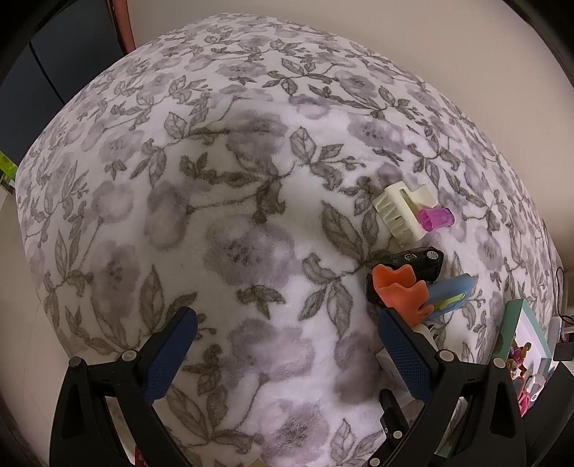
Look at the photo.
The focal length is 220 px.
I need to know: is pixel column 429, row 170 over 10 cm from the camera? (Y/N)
Y

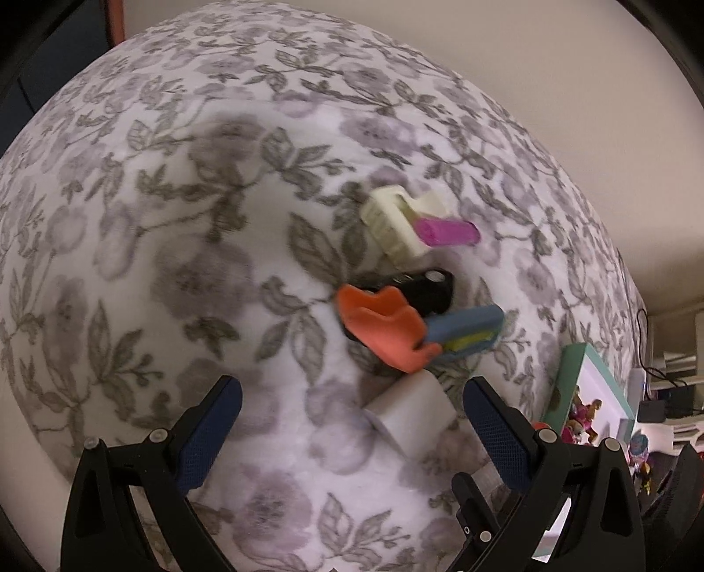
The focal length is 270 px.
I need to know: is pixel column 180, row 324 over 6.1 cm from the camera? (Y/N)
Y

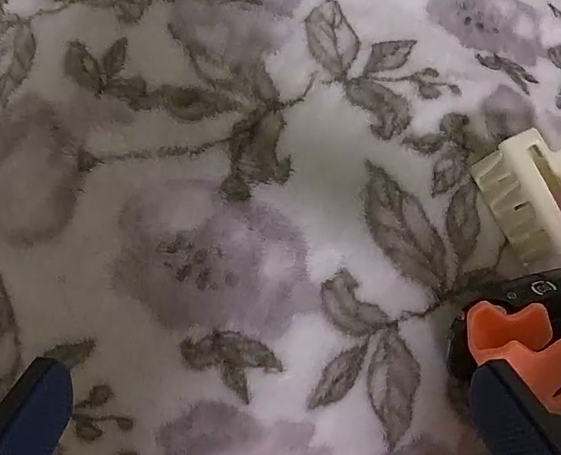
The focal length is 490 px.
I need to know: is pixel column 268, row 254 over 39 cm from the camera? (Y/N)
N

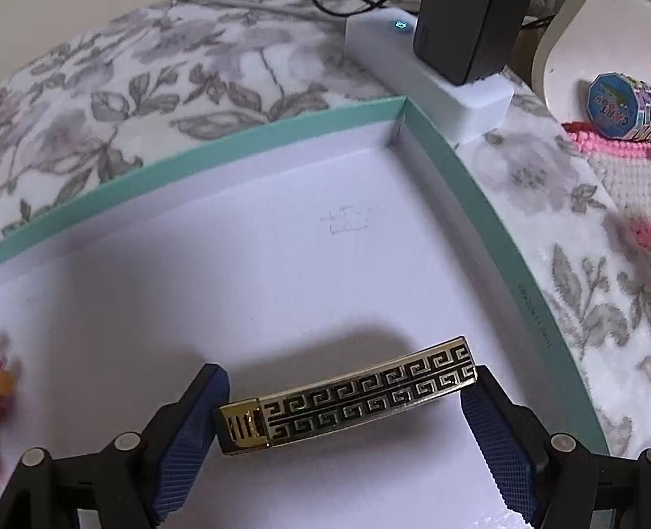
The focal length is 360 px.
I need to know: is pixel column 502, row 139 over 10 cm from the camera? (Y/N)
Y

